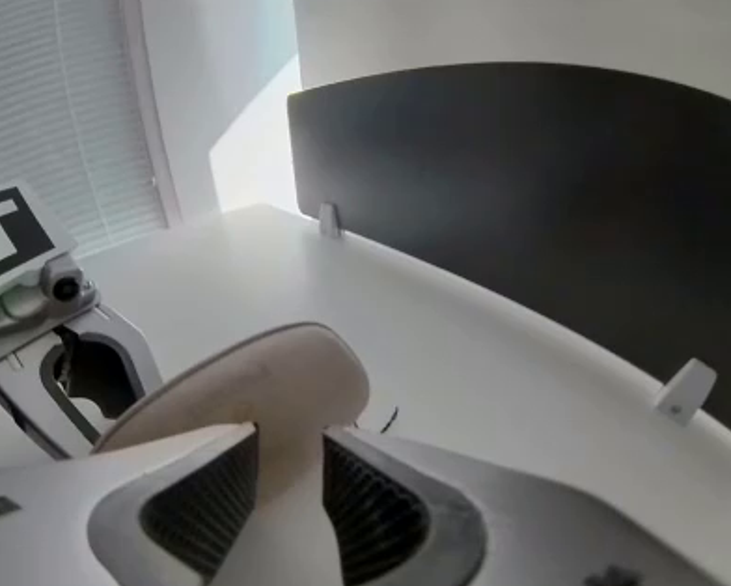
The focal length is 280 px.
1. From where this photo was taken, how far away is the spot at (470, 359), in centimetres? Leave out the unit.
27.0
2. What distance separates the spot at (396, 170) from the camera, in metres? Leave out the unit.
0.356
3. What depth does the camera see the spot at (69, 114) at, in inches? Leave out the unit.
12.7
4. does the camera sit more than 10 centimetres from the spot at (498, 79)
Yes.
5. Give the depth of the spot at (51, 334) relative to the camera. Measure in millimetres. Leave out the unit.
99
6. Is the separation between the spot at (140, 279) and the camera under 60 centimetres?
Yes.
